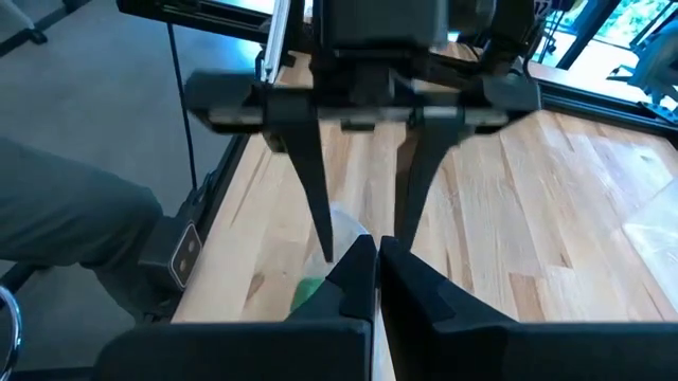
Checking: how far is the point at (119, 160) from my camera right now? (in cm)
126.6 cm
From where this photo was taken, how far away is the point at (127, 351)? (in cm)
3.6 cm
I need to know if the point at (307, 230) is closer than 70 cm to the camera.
yes
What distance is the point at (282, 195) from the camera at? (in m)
0.378 m
